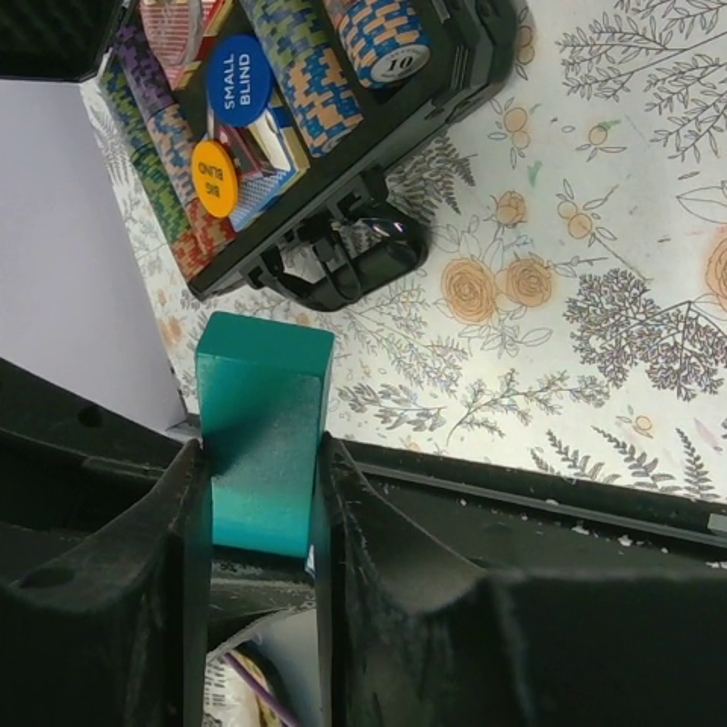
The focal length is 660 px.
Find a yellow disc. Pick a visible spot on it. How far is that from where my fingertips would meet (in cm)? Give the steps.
Where the fingertips would meet: at (264, 451), depth: about 14.9 cm
Yellow disc: at (215, 174), depth: about 41.4 cm
Ahead = object depth - fingertip depth = 41.4 - 14.9 = 26.5 cm
Right of the fingertips: about -3.2 cm
Down from the fingertips: about -14.2 cm
Total distance = sqrt(ahead^2 + right^2 + down^2) = sqrt(26.5^2 + (-3.2)^2 + (-14.2)^2) = 30.2 cm
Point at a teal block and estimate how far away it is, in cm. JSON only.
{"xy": [264, 359], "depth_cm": 12.3}
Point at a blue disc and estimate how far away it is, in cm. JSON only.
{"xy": [237, 76], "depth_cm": 37.1}
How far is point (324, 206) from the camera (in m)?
0.38
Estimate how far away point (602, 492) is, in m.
0.36
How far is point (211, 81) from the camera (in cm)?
38.4
